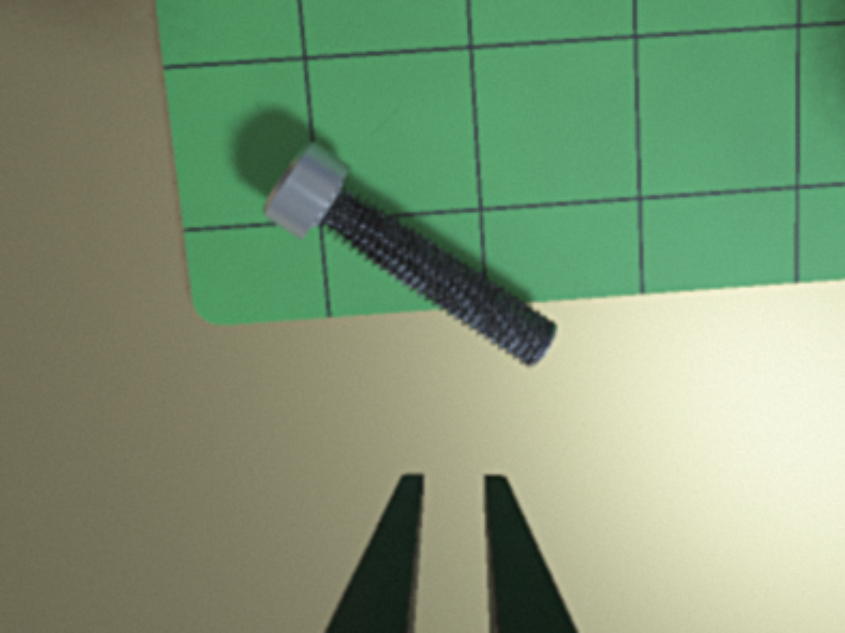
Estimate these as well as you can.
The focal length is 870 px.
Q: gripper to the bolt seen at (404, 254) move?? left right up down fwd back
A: 0.6 inches to the left; 0.5 inches up; 4.2 inches forward
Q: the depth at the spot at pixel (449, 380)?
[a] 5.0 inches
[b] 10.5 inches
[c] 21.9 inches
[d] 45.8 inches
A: b
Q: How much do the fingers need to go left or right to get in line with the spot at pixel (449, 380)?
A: 0.1 inches to the left
